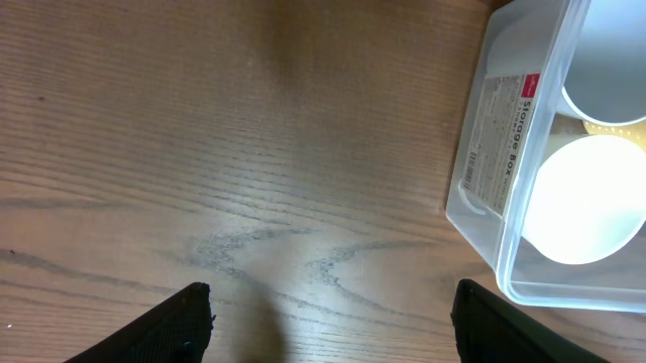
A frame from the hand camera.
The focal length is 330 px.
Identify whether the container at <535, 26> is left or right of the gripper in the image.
My answer: right.
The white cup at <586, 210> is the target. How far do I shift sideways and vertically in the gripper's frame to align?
Move 14.9 cm to the right and 2.3 cm down.
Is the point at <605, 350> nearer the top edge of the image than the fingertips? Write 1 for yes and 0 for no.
0.
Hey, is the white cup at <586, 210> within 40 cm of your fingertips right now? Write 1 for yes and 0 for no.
1
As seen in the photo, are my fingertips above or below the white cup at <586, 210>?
The fingertips appear below the white cup at <586, 210> in the photo.
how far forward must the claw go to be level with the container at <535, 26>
Close to 13.8 cm.
